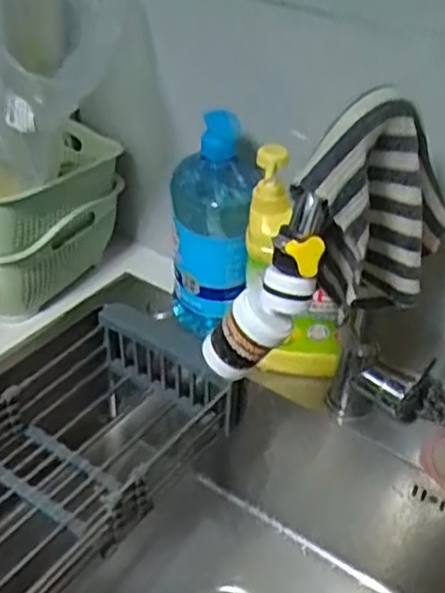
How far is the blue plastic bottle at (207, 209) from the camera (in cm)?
73.1
